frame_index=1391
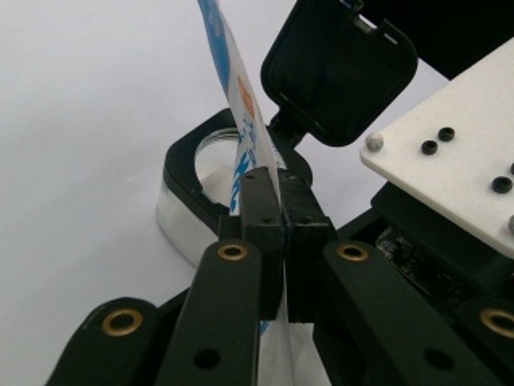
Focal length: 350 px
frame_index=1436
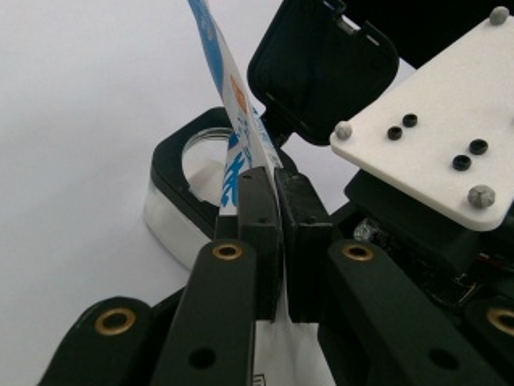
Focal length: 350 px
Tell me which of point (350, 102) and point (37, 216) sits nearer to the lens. point (350, 102)
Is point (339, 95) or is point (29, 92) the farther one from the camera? point (29, 92)
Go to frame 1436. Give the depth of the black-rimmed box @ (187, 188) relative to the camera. ~18.6 centimeters
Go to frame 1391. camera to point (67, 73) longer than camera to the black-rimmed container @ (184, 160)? yep
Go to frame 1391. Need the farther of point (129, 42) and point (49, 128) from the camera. point (129, 42)
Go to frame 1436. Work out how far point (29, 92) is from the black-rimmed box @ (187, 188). ~18.9 centimeters
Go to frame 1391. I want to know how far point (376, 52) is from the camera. ~17.8 centimeters
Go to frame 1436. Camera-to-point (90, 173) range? ~25.6 centimeters
